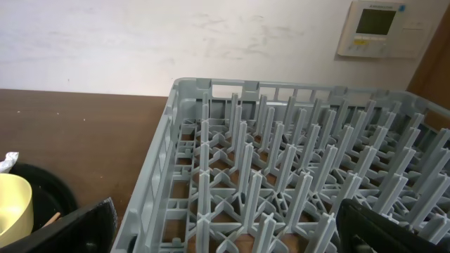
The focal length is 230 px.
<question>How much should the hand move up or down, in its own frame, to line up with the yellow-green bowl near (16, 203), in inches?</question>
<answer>4.9 inches down</answer>
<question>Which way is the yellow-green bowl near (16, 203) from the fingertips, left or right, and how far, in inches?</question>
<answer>9.7 inches left</answer>
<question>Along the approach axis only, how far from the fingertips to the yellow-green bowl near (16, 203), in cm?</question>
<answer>13.3 centimeters</answer>
